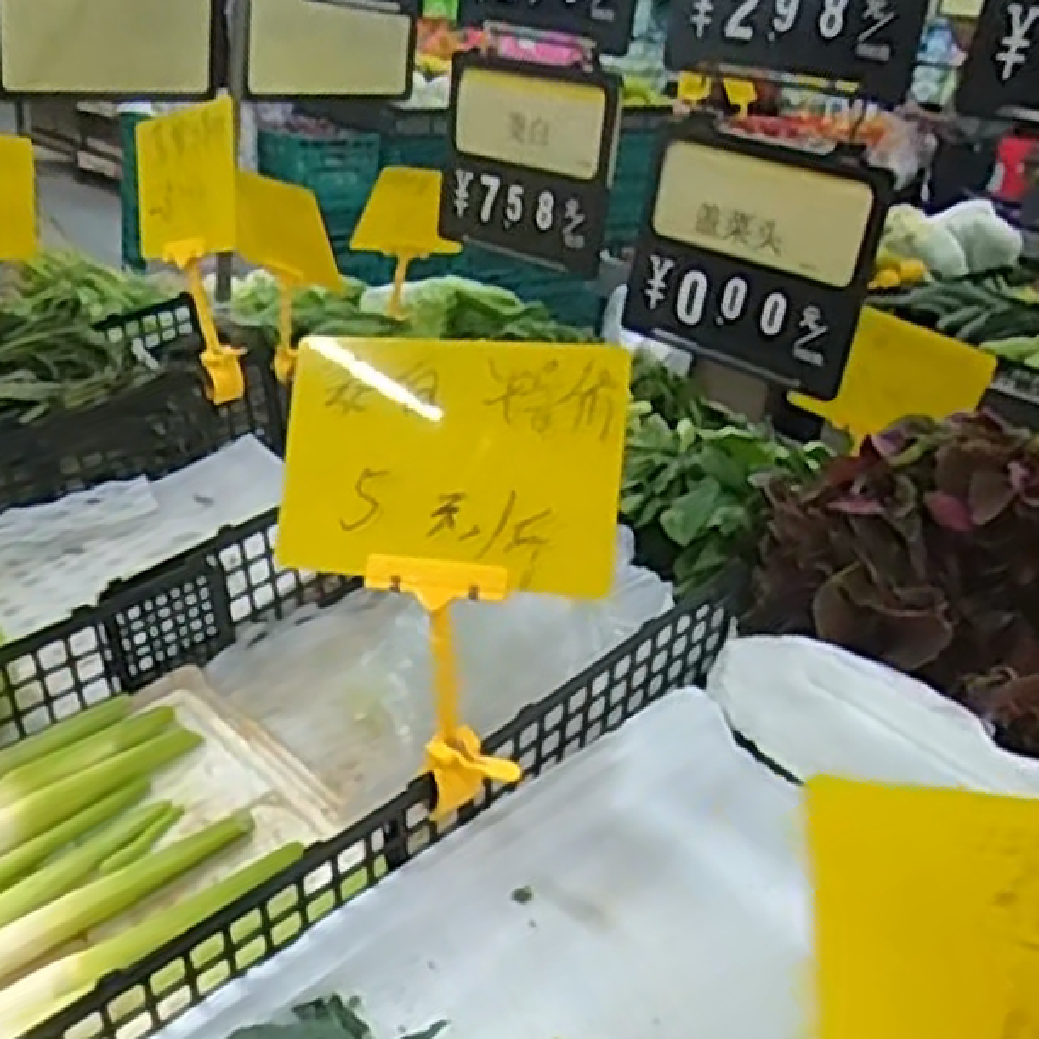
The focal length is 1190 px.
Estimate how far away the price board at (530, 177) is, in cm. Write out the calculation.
Opposite edges: (541, 63), (512, 255)
Actual size: about 19.9 cm
Size in pixels = sqrt((541 - 512)^2 + (255 - 63)^2) = 194 px
Distance = focal length * actual size / size in pixels = 1190 * 19.9 / 194 = 122.1 cm
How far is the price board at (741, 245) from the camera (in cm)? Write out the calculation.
Opposite edges: (788, 147), (731, 365)
Actual size: about 19.7 cm
Size in pixels = sqrt((788 - 731)^2 + (365 - 147)^2) = 225 px
Distance = focal length * actual size / size in pixels = 1190 * 19.7 / 225 = 104.2 cm
